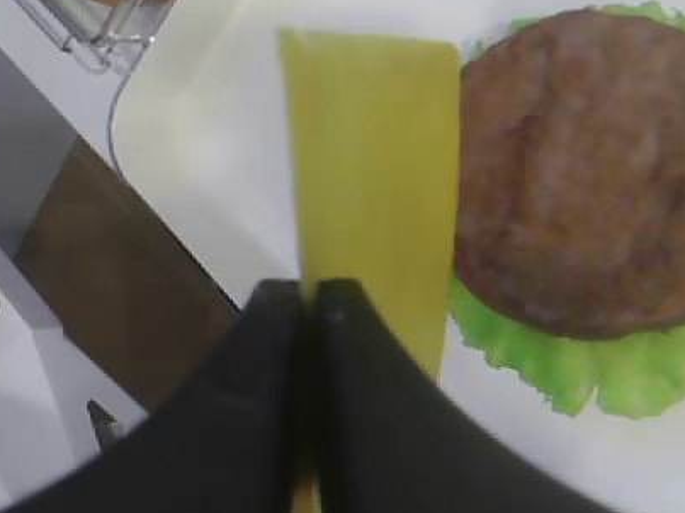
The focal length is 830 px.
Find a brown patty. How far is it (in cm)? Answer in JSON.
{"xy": [616, 175], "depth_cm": 22.3}
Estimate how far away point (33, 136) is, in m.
1.495
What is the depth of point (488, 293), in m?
0.246
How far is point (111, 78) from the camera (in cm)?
37.8
